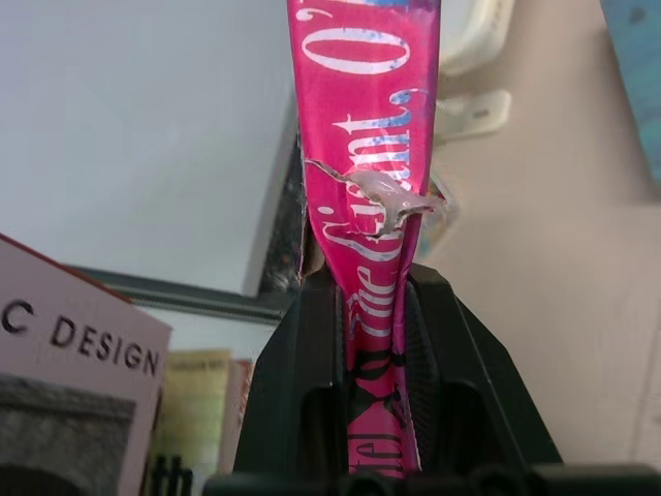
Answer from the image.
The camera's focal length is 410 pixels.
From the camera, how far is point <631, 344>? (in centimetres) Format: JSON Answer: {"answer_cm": 27.1}
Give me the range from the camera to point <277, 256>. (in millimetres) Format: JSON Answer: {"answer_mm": 752}
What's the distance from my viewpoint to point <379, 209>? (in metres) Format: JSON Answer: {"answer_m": 0.077}
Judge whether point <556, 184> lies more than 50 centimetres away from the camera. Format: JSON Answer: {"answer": false}
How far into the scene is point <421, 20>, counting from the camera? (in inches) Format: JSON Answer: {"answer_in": 3.0}
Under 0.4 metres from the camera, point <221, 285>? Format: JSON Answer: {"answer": false}
